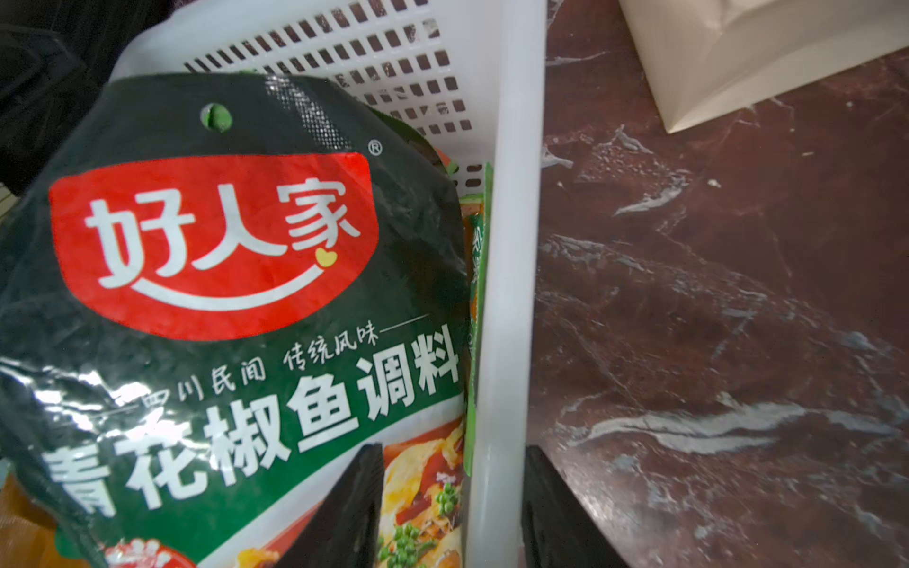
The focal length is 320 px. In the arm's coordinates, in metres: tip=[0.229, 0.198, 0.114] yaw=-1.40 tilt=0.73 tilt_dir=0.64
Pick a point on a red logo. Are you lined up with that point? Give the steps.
Red logo: at (221, 294)
Where the gripper would land if lowered vertically: (514, 400)
Gap right in the image ≈ -0.058 m
Gap up in the image ≈ 0.046 m
Image right, in the arm's axes = (cos(yaw), sin(yaw)) = (cos(-1.40), sin(-1.40)) = (0.170, -0.985)
Image up, in the arm's axes = (-sin(yaw), cos(yaw)) = (0.985, 0.170)
Move = gap right * image right + gap up * image up = -0.058 * (0.170, -0.985) + 0.046 * (0.985, 0.170) = (0.035, 0.065) m
Target = tip + move = (0.229, 0.198) + (0.035, 0.065) = (0.264, 0.263) m
Length of the move = sqrt(0.035^2 + 0.065^2) = 0.074 m
Lined up (within 0.02 m)? 0.074 >= 0.02, so no
